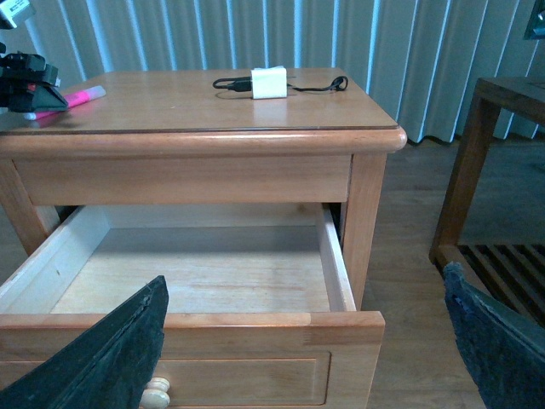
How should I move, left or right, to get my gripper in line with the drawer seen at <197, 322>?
left
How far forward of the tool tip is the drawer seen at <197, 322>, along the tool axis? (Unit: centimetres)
10.0 cm
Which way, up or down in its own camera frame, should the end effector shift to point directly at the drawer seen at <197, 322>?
down
